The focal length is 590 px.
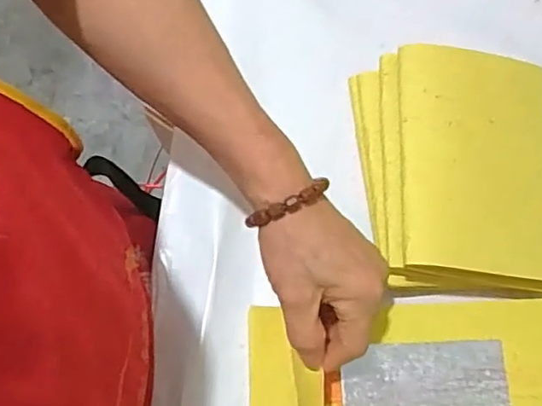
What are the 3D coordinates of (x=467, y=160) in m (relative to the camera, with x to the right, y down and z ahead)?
(0.127, -0.027, 0.392)

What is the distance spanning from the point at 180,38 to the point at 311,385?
0.697ft

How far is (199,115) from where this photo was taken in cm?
31.5

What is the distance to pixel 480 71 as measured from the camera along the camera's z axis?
411 mm

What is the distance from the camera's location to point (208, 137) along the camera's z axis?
0.321 metres

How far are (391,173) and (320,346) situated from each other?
0.130m

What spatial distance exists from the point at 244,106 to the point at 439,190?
142 mm

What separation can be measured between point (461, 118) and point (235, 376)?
228mm

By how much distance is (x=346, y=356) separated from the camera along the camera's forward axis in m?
0.341

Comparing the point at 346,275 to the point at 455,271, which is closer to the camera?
the point at 346,275

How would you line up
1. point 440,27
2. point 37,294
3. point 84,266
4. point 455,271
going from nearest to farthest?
point 37,294 → point 84,266 → point 455,271 → point 440,27

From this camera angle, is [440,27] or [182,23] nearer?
[182,23]

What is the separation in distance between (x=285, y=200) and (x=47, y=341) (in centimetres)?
15.2

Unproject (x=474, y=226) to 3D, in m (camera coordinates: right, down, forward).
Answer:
(0.128, 0.015, 0.378)

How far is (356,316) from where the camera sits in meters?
0.327

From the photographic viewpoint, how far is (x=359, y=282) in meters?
0.322

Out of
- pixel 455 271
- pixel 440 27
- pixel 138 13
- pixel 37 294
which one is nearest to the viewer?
pixel 37 294

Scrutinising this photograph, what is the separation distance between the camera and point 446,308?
1.317 ft

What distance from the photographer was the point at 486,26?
0.483 metres

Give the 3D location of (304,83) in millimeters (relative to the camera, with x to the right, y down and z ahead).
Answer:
(27, -97, 483)

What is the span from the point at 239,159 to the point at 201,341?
0.142 metres

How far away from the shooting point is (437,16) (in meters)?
0.483

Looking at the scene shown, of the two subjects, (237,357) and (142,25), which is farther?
(237,357)
